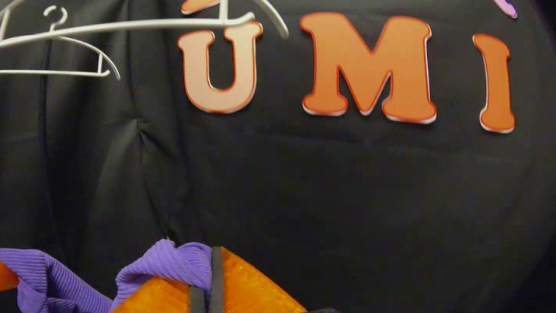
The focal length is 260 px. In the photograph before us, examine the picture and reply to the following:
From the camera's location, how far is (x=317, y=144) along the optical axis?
26.42 inches

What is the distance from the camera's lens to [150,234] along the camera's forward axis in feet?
3.049

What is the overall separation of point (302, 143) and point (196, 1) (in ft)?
2.326

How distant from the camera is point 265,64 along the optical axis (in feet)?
2.253

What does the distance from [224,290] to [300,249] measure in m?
0.681

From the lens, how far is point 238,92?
726 mm

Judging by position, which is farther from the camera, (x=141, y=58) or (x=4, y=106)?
(x=141, y=58)

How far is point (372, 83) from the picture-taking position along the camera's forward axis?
23.66 inches

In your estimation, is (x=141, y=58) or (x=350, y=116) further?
(x=141, y=58)

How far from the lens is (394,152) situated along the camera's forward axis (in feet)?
1.988

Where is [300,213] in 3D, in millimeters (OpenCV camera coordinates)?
(73, 187, 707)

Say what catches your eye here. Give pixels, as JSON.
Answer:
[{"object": "garment", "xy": [46, 283]}]

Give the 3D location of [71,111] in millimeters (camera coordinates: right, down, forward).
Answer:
(-723, -183, 645)

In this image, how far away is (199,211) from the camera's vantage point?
837mm

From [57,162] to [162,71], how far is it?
57.5 centimetres

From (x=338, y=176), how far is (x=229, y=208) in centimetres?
37.1

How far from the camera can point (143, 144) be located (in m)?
0.903
